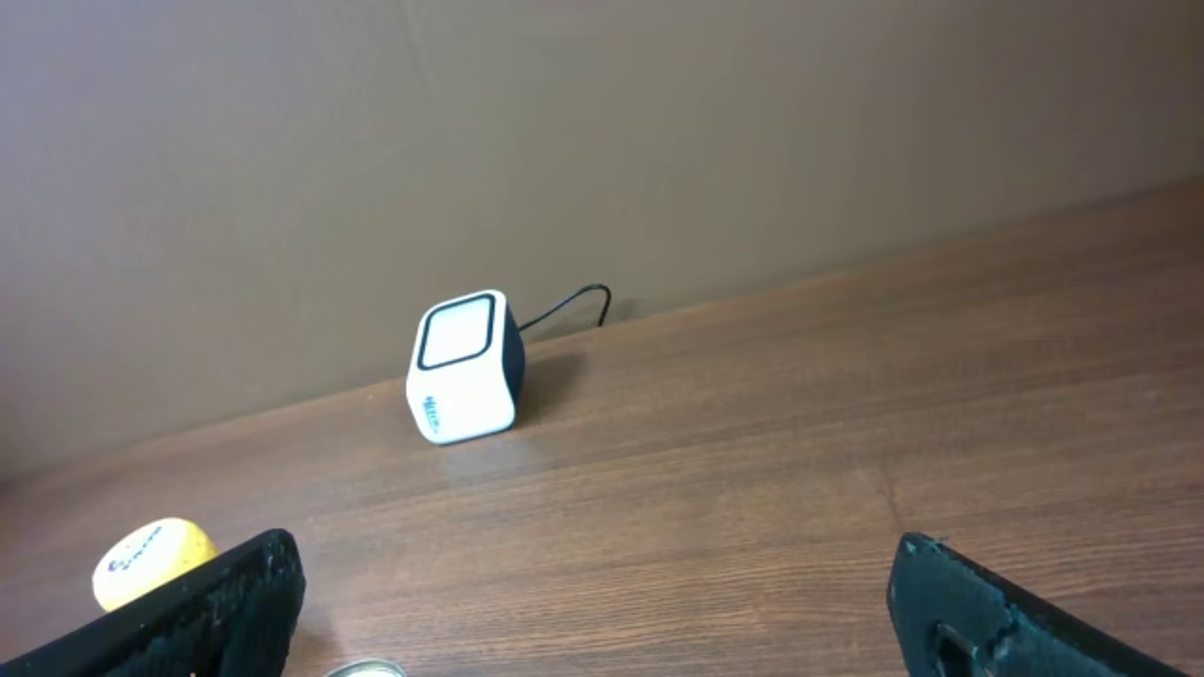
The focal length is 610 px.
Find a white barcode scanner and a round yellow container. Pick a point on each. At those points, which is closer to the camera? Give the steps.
White barcode scanner: at (471, 356), depth ≈ 51.2 cm
Round yellow container: at (170, 546), depth ≈ 33.9 cm
Depths: 33.9 < 51.2
Answer: round yellow container
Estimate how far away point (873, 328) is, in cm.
47.9
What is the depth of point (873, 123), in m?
0.55
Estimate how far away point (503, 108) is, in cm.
57.2
